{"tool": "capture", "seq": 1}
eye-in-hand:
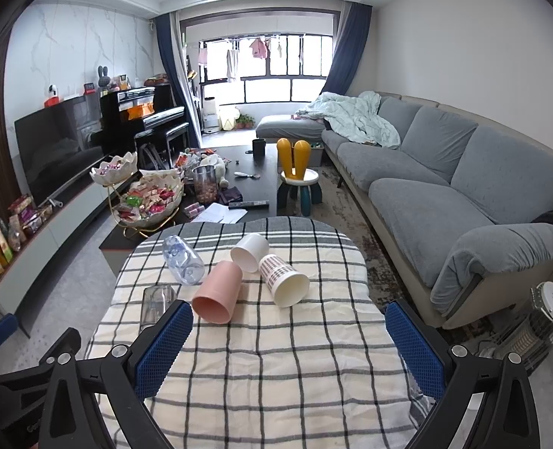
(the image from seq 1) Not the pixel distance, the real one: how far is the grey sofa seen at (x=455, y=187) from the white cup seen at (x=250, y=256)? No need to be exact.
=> 133 centimeters
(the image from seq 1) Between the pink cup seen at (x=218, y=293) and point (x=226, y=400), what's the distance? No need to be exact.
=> 17 centimeters
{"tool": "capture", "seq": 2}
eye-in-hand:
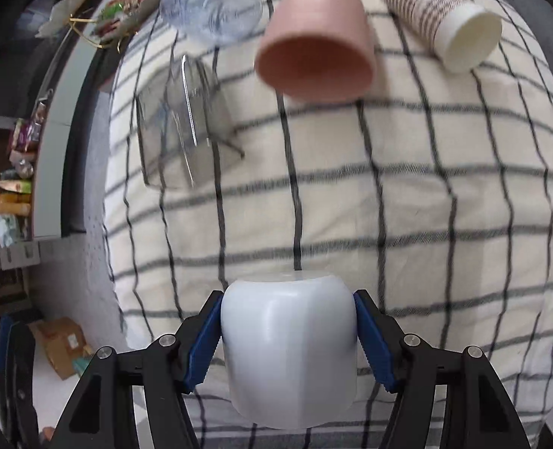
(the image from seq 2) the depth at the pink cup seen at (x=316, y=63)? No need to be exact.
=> 12 centimeters
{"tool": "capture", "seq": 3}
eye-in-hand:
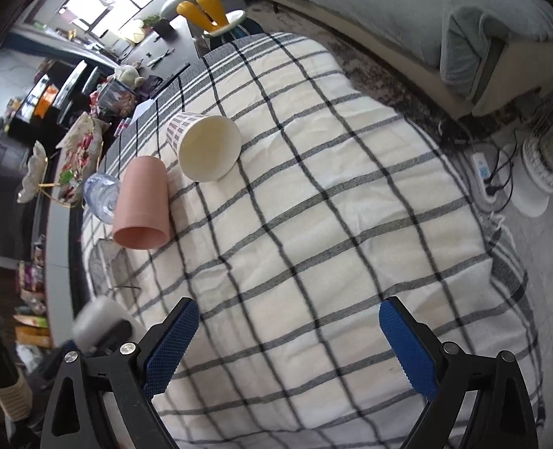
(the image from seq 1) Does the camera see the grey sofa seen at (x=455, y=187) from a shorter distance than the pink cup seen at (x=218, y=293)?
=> nope
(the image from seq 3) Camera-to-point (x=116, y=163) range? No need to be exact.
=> 38 centimeters
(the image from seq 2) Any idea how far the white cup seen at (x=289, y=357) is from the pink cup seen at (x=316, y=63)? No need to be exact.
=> 16 centimeters
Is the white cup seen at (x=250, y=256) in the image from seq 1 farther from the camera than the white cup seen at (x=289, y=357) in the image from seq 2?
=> yep
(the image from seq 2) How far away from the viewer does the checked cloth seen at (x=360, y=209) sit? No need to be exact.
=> 15 centimeters
